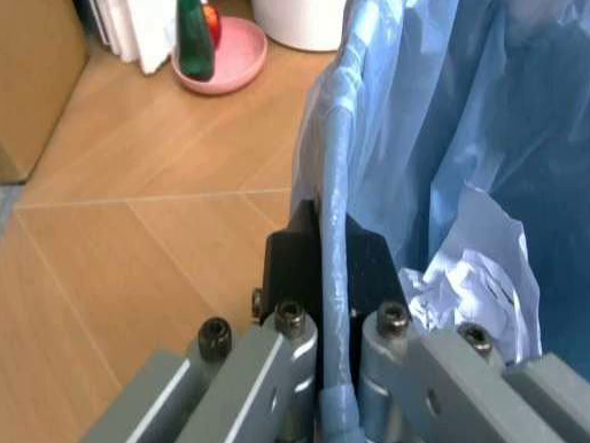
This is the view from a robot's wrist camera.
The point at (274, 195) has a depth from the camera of 24.8 inches.
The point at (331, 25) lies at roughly 31.5 inches from the camera.
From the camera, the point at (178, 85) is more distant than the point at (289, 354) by 27.7 inches.
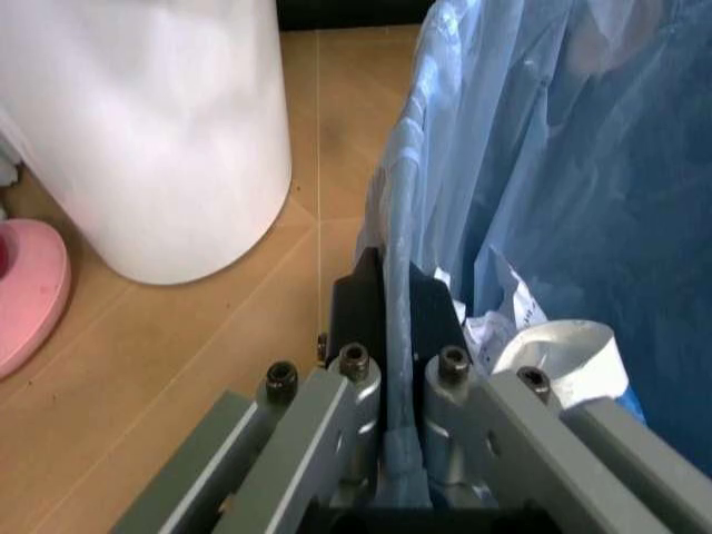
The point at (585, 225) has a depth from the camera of 8.5 inches.
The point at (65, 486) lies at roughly 16.5 inches from the camera.
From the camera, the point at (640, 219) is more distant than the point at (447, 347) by 4.4 inches.
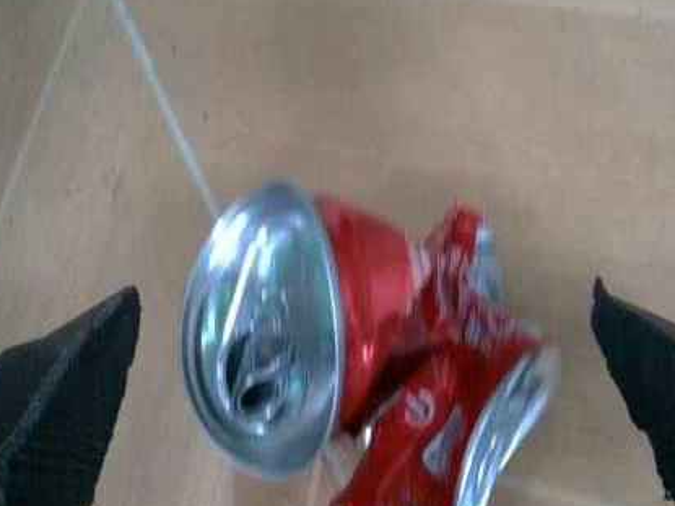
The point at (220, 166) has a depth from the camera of 7.8 inches.
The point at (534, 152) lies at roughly 7.4 inches from the camera.
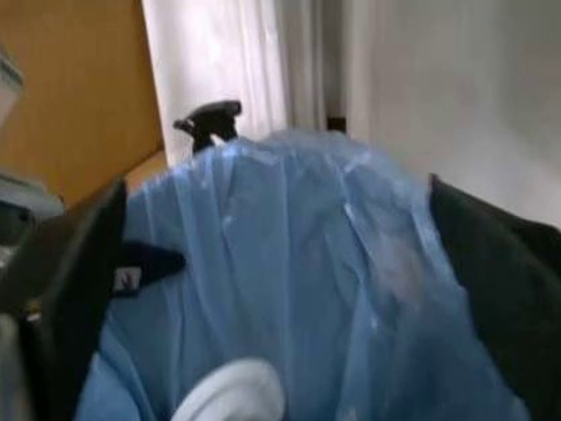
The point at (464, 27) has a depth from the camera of 11.0 inches.
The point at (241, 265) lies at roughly 9.2 inches from the camera.
